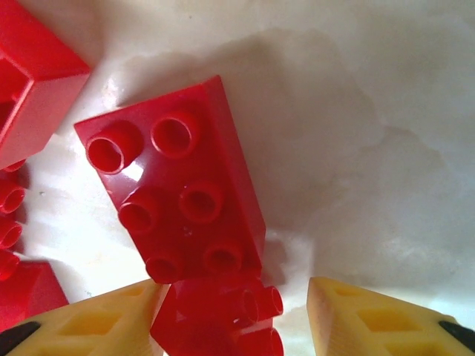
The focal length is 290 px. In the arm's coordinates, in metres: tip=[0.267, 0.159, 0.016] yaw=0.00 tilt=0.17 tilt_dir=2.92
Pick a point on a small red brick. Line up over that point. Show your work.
Small red brick: pixel (219, 322)
Where the gripper would land: (239, 291)
Gap right in the image: about -0.003 m
Gap up in the image: about 0.006 m, ignoring height (the point only appears below the landing spot because of the viewpoint)
Image right, in the arm's axes = (cos(yaw), sin(yaw)) = (cos(0.00), sin(0.00)) = (1.000, 0.000)
Image up, in the arm's axes = (-sin(yaw), cos(yaw)) = (0.000, 1.000)
Move = gap right * image right + gap up * image up = -0.003 * (1.000, 0.000) + 0.006 * (0.000, 1.000) = (-0.003, 0.006) m
New position = tip + move = (0.267, 0.159) + (-0.003, 0.006) = (0.264, 0.165) m
Distance to move = sqrt((-0.003)^2 + 0.006^2) = 0.007 m
Lined up before moving (within 0.02 m)? 0.007 < 0.02, so yes
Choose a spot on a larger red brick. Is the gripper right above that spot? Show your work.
Larger red brick: pixel (182, 201)
Where the gripper would land: (239, 291)
Gap right in the image: about -0.011 m
Gap up in the image: about 0.039 m
Image right, in the arm's axes = (cos(yaw), sin(yaw)) = (cos(0.00), sin(0.00)) = (1.000, 0.000)
Image up, in the arm's axes = (-sin(yaw), cos(yaw)) = (0.000, 1.000)
Move = gap right * image right + gap up * image up = -0.011 * (1.000, 0.000) + 0.039 * (0.000, 1.000) = (-0.011, 0.039) m
New position = tip + move = (0.267, 0.159) + (-0.011, 0.039) = (0.256, 0.198) m
Distance to move = sqrt((-0.011)^2 + 0.039^2) = 0.041 m
Lined up (within 0.02 m)? 0.041 >= 0.02, so no
